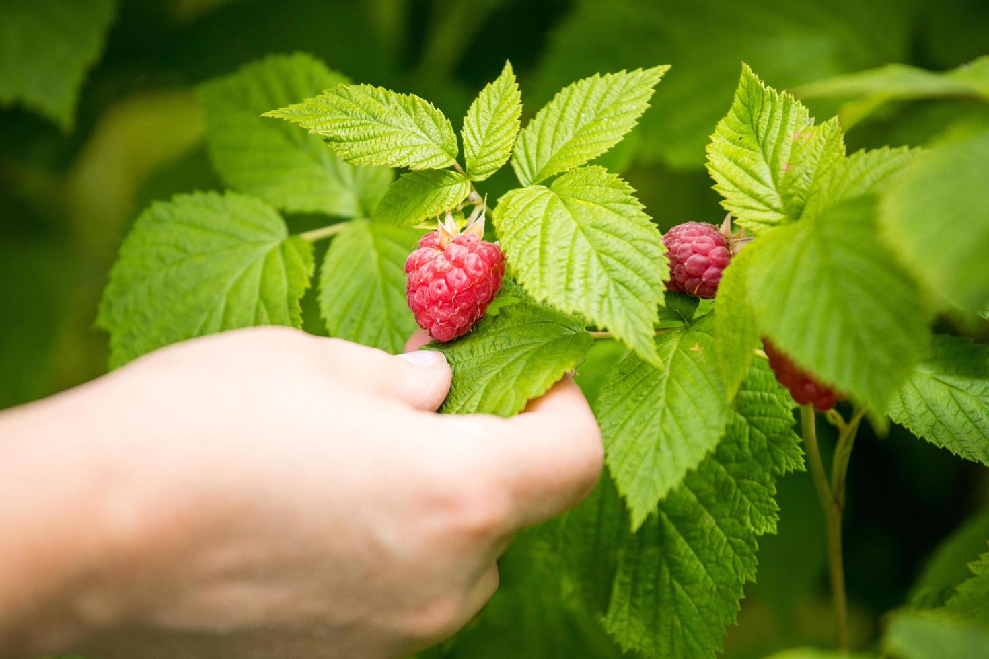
The distance of the young light green leaf near (203, 274) from the ripe raspberry on stem near (453, 278) is about 10cm.
From the lens, the young light green leaf near (203, 274) is about 28cm away.
The picture puts the spot at pixel (44, 459) at a depth of 17cm.
The distance from the camera to the ripe raspberry on stem near (453, 278) is 21cm.
Relative to the camera, the spot at pixel (749, 466) sits at a depth of 23cm.
In camera coordinates, the spot at pixel (783, 273) has a depth of 19cm.
The 3D distance between the spot at pixel (783, 273) and the spot at pixel (749, 466) comes to 6cm.
The z-distance from the camera to the spot at pixel (508, 470) is 19cm.
